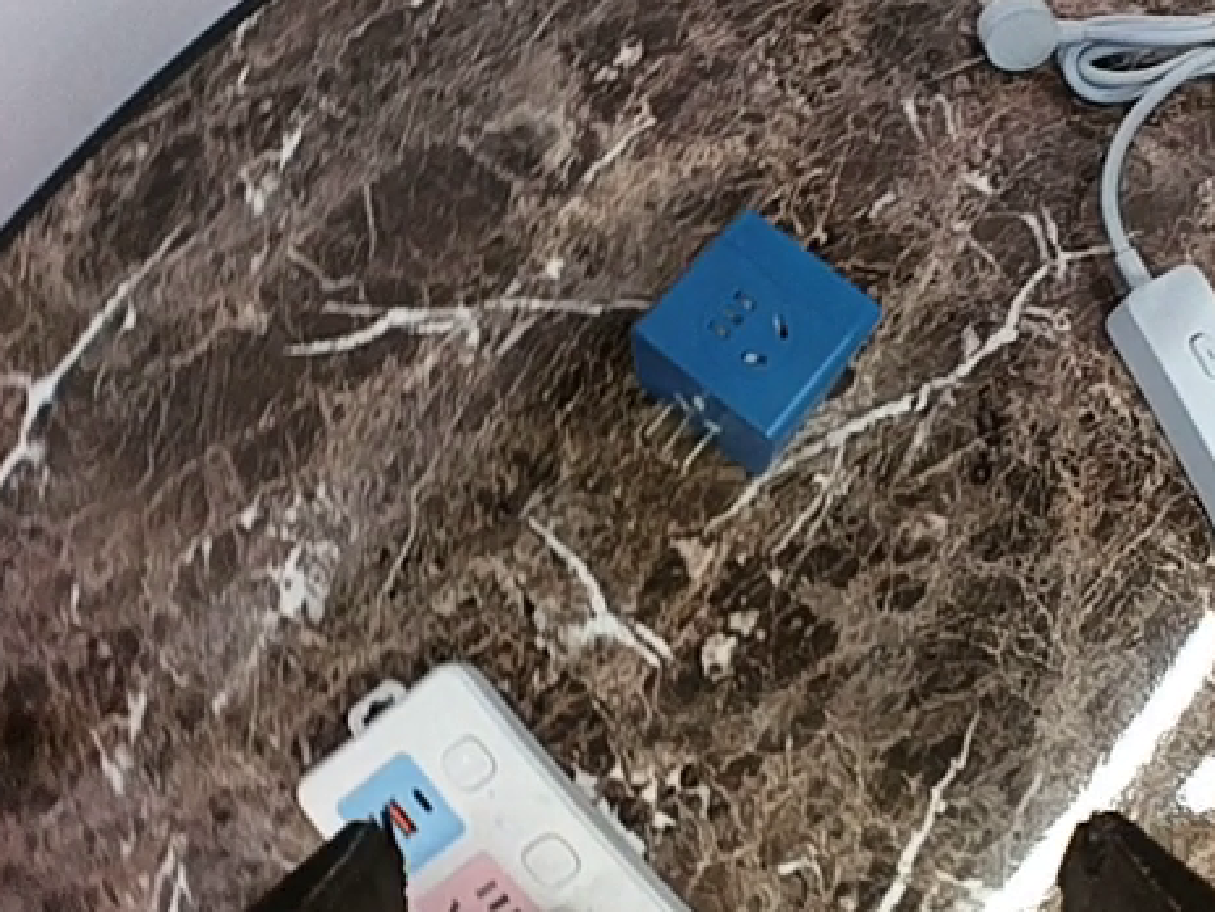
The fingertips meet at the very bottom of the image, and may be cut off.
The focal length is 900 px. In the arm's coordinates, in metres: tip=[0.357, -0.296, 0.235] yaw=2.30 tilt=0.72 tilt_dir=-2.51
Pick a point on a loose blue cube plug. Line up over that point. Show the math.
Loose blue cube plug: at (752, 336)
Spot straight below the gripper: (689, 741)
Gap right in the image ≈ 0.019 m
Gap up in the image ≈ 0.128 m
Image right, in the arm's axes = (cos(yaw), sin(yaw)) = (cos(2.30), sin(2.30)) = (-0.666, 0.746)
Image up, in the arm's axes = (-sin(yaw), cos(yaw)) = (-0.746, -0.666)
Move = gap right * image right + gap up * image up = 0.019 * (-0.666, 0.746) + 0.128 * (-0.746, -0.666) = (-0.108, -0.071) m
New position = tip + move = (0.357, -0.296) + (-0.108, -0.071) = (0.249, -0.367) m
Distance to move = sqrt((-0.108)^2 + (-0.071)^2) = 0.129 m
Already lined up (within 0.02 m)? 0.129 >= 0.02, so no
